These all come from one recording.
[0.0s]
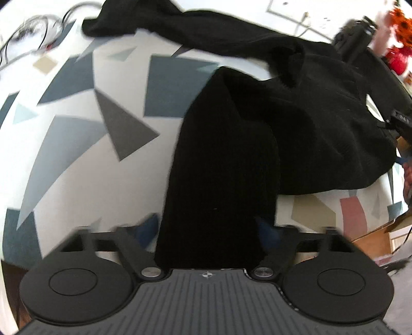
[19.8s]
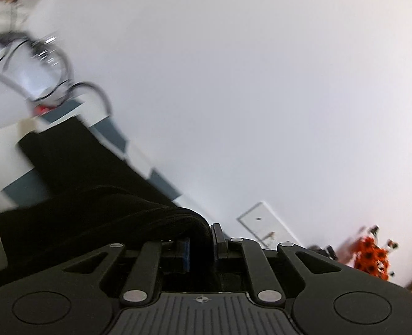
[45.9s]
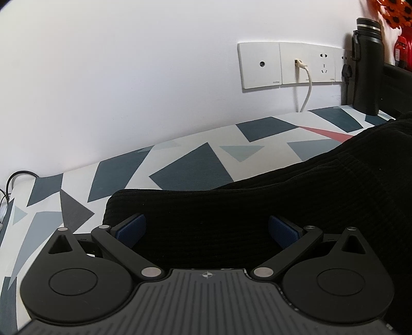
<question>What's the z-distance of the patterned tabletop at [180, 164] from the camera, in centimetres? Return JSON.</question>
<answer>{"answer_cm": 28.0}</answer>
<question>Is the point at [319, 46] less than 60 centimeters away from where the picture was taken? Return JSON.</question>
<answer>{"answer": true}</answer>
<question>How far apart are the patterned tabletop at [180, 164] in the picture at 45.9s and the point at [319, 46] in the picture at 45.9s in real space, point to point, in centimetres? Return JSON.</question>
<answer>{"answer_cm": 39.3}</answer>
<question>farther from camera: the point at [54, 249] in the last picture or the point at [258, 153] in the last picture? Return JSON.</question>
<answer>{"answer": "point at [258, 153] in the last picture"}</answer>
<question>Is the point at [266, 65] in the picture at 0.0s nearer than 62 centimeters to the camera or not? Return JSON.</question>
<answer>{"answer": true}</answer>
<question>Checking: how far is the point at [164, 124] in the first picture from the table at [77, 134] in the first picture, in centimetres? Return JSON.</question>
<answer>{"answer_cm": 10.5}</answer>
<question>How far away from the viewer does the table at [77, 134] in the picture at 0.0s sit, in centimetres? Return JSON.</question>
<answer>{"answer_cm": 18.0}</answer>
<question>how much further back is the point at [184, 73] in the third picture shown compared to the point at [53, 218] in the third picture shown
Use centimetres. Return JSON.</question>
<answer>{"answer_cm": 7.5}</answer>
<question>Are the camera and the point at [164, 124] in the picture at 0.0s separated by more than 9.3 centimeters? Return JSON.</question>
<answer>{"answer": true}</answer>
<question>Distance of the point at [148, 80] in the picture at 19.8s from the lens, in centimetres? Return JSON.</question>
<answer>{"answer_cm": 51.6}</answer>
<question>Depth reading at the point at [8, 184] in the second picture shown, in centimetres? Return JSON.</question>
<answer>{"answer_cm": 22.4}</answer>
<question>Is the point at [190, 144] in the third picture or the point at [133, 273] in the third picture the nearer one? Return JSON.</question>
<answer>{"answer": "point at [133, 273] in the third picture"}</answer>
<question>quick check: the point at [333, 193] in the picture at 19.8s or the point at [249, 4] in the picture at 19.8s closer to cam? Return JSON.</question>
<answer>{"answer": "point at [249, 4] in the picture at 19.8s"}</answer>
